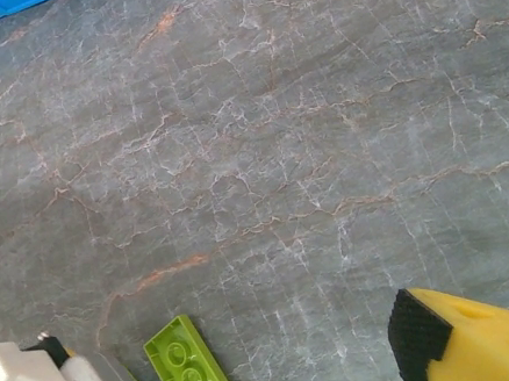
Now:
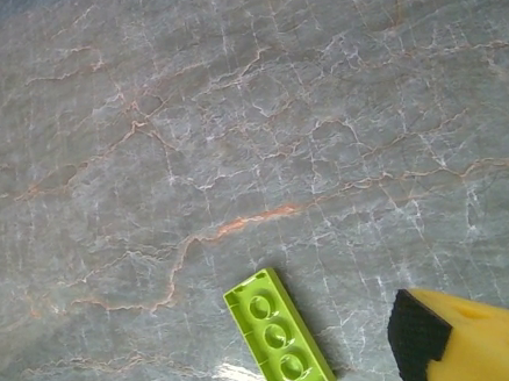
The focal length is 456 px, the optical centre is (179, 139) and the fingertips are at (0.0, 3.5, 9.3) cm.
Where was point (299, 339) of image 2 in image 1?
[213, 380]
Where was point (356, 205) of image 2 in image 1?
[253, 248]
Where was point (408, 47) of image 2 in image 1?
[282, 107]
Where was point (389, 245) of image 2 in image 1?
[283, 282]
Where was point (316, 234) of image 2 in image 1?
[222, 278]
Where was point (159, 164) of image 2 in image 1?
[81, 227]
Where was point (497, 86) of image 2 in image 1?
[351, 136]
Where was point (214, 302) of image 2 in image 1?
[138, 355]
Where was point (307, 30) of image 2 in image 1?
[202, 97]
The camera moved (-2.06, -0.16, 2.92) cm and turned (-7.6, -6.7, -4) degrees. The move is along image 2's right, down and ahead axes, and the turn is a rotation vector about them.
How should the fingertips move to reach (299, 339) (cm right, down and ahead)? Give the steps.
Same point in image 1: (213, 380)
Lens distortion: small
Corrected for the turn = (213, 380) rotated by (7.6, 6.7, 4) degrees = (250, 313)
Shift in x = 250 - 299 = -49 px
Pixels from centre = 250 - 179 = 71 px
Depth = (focal length * move right - pixels from centre * move ahead) / shift = (456 * (-2.06) - 71 * 2.92) / (-49) = (-939.36 - 207.32) / (-49) = -1146.68 / (-49) = 23.4 cm
Right of the camera = (x - centre x) * depth / focal length = (299 - 179) * 23.4 / 456 = 6.2 cm
Down from the camera = (y - centre y) * depth / focal length = (339 - 139) * 23.4 / 456 = 10.3 cm
Offset = (right, down, depth) - fingertips = (6.2, 10.3, 23.4) - (0.0, 3.5, 9.3) = (6.2, 6.8, 14.1) cm
Between the fingers? no
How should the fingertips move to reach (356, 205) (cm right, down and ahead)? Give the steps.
Same point in image 1: (253, 248)
Lens distortion: small
Corrected for the turn = (253, 248) rotated by (7.6, 6.7, 4) degrees = (301, 194)
Shift in x = 301 - 356 = -55 px
Pixels from centre = 301 - 179 = 122 px
Depth = (focal length * move right - pixels from centre * move ahead) / shift = (456 * (-2.06) - 122 * 2.92) / (-55) = (-939.36 - 356.24) / (-55) = -1295.6 / (-55) = 23.6 cm
Right of the camera = (x - centre x) * depth / focal length = (356 - 179) * 23.6 / 456 = 9.2 cm
Down from the camera = (y - centre y) * depth / focal length = (205 - 139) * 23.6 / 456 = 3.4 cm
Offset = (right, down, depth) - fingertips = (9.2, 3.4, 23.6) - (0.0, 3.5, 9.3) = (9.2, -0.1, 14.3) cm
Between the fingers? no
